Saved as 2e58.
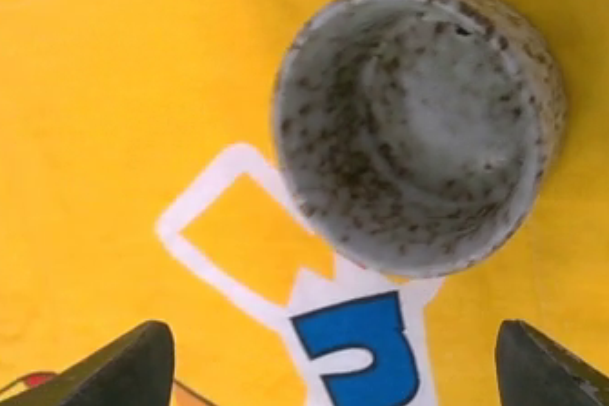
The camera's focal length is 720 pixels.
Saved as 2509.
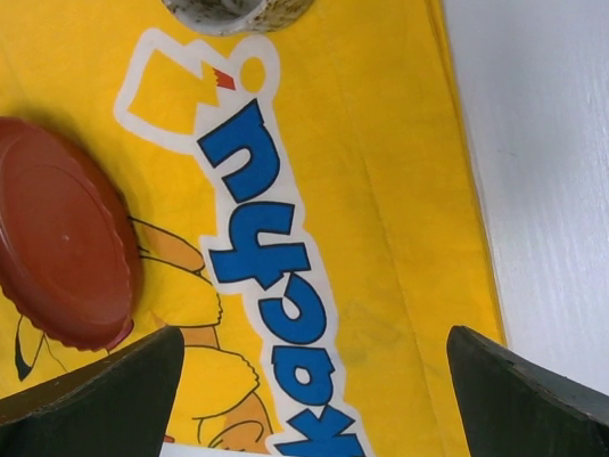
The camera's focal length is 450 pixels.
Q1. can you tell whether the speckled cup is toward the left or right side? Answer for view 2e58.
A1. right

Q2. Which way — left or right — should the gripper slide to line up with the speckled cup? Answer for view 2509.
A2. left

